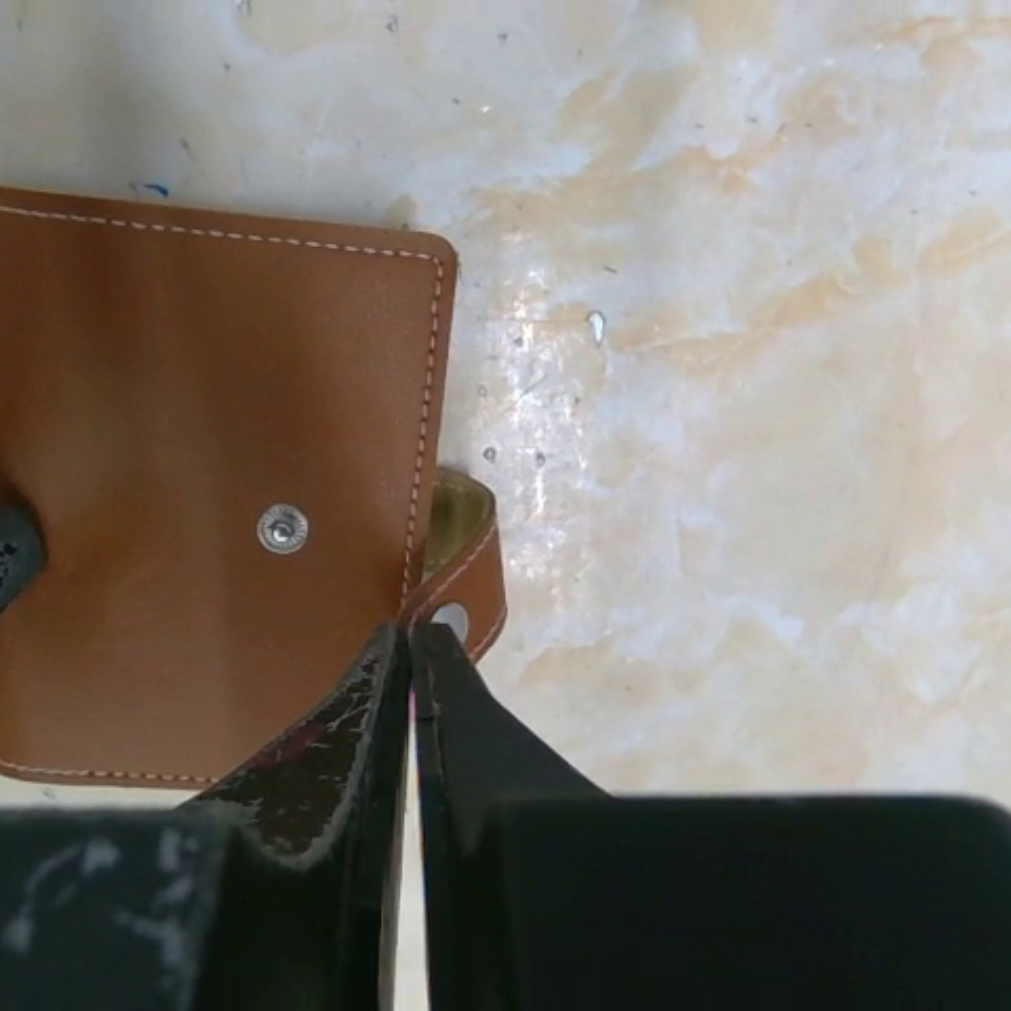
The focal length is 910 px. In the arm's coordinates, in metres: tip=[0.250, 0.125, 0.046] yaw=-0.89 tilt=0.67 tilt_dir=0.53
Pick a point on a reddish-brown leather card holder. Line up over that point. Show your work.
Reddish-brown leather card holder: pixel (211, 346)
Where the gripper would land: (402, 596)
Error right in the picture ≈ -0.033 m
Error up in the picture ≈ 0.046 m
Picture right, in the arm's axes = (cos(yaw), sin(yaw)) = (cos(-0.89), sin(-0.89)) = (0.629, -0.777)
Picture up, in the arm's axes = (-sin(yaw), cos(yaw)) = (0.777, 0.629)
Move = error right * picture right + error up * picture up = -0.033 * (0.629, -0.777) + 0.046 * (0.777, 0.629) = (0.015, 0.055) m
Goal = tip + move = (0.250, 0.125) + (0.015, 0.055) = (0.265, 0.180) m
Length of the move = sqrt(0.015^2 + 0.055^2) = 0.057 m
Already lined up (within 0.02 m)? 0.057 >= 0.02, so no
